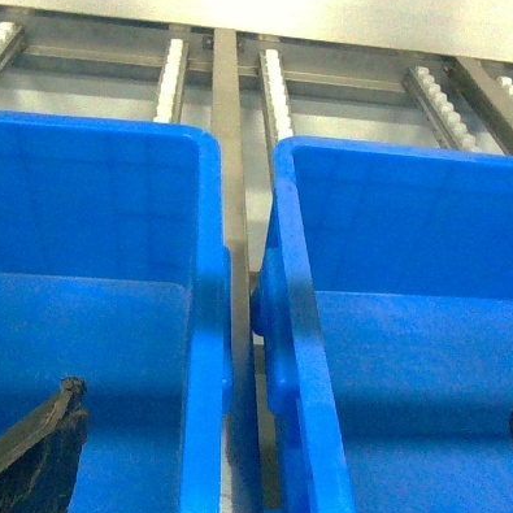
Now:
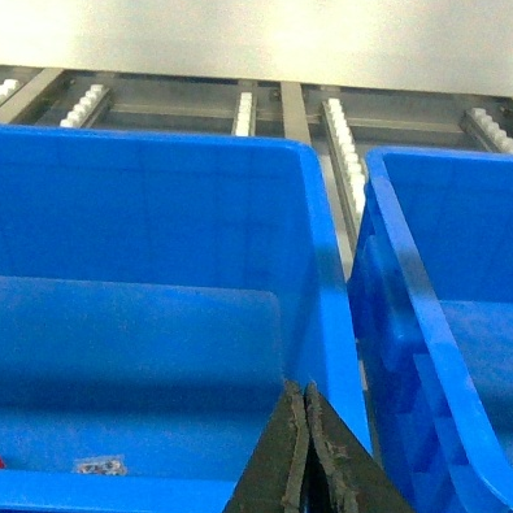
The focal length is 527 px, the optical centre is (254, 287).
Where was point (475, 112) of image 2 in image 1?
[418, 71]
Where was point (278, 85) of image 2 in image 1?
[212, 32]
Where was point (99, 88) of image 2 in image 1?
[9, 27]
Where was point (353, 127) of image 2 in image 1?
[291, 82]
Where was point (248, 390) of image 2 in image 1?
[146, 399]
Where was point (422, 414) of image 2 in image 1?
[302, 465]
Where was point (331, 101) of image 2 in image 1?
[269, 53]
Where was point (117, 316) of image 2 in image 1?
[7, 313]
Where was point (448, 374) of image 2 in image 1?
[318, 444]
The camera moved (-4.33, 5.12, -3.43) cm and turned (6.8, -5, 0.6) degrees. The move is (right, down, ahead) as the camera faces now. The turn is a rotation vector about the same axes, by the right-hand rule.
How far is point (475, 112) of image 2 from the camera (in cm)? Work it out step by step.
In image 1: (418, 71)
Lens distortion: small
Corrected for the turn = (418, 71) rotated by (-6.8, 5, -0.6) degrees = (460, 134)
Disparity in y = 134 - 112 = 22 px
Pixels from centre = 134 - 287 = -153 px
Depth = (focal length * move down - pixels from centre * move ahead) / disparity = (527 * 5.12 - (-153) * (-3.43)) / 22 = (2698.24 - 524.79) / 22 = 2173.45 / 22 = 98.8 cm
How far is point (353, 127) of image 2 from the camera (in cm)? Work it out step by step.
In image 1: (291, 82)
Lens distortion: small
Corrected for the turn = (291, 82) rotated by (-6.8, 5, -0.6) degrees = (334, 149)
Disparity in y = 149 - 127 = 22 px
Pixels from centre = 149 - 287 = -138 px
Depth = (focal length * move down - pixels from centre * move ahead) / disparity = (527 * 5.12 - (-138) * (-3.43)) / 22 = (2698.24 - 473.34) / 22 = 2224.9 / 22 = 101.1 cm
